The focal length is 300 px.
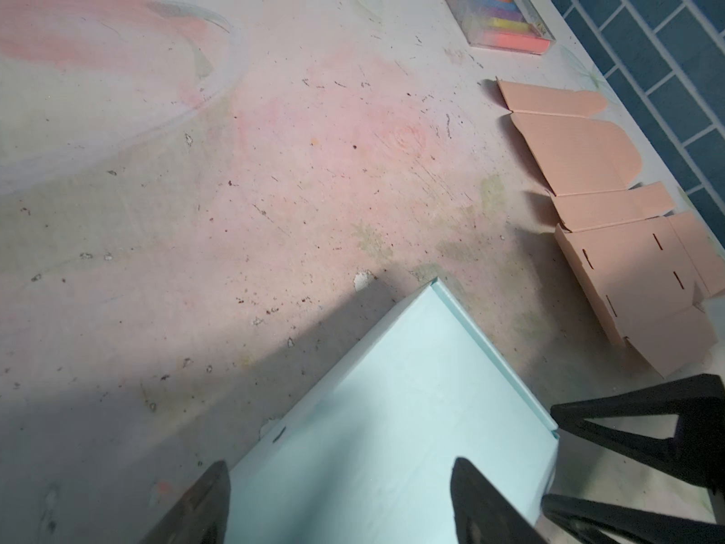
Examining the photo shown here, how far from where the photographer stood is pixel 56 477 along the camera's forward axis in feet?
0.357

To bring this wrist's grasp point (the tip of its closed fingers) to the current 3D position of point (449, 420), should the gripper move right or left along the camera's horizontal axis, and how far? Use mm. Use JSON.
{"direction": "right", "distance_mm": 51}

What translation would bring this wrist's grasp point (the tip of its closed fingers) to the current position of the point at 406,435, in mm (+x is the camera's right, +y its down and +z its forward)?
(28, 12, 47)

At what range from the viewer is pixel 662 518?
0.135 m

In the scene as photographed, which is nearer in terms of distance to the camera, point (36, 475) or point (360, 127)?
point (36, 475)

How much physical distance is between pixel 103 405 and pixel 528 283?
298 millimetres

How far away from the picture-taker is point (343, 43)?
0.293 metres

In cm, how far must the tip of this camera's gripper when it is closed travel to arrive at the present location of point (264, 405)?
7.5

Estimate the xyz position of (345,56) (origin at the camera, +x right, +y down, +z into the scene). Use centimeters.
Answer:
(-1.8, -17.8, 28.8)

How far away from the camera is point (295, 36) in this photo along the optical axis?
0.271 m

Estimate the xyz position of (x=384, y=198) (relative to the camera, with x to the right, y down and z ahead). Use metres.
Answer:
(0.015, -0.051, 0.241)

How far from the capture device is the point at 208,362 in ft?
0.484

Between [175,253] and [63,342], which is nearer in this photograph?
[63,342]

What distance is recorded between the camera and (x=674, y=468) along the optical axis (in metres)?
0.189

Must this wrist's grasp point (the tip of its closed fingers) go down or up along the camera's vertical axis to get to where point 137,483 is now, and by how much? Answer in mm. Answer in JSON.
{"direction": "down", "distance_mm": 27}

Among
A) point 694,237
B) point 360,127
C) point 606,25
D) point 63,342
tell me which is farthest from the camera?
point 606,25

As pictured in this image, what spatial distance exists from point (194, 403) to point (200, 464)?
1.03 inches

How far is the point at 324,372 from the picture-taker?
17.0 cm

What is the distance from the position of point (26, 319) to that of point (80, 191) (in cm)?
6.7

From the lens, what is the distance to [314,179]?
0.220 m

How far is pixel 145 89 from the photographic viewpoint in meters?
0.194

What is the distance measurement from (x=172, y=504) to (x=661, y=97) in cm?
77.0

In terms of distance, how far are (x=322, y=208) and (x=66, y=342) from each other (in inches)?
6.06

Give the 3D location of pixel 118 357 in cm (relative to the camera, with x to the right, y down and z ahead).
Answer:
(-11.6, 3.8, 13.3)

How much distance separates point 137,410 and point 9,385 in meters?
0.050

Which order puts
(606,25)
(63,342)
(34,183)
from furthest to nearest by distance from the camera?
1. (606,25)
2. (34,183)
3. (63,342)

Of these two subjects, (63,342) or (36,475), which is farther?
(63,342)
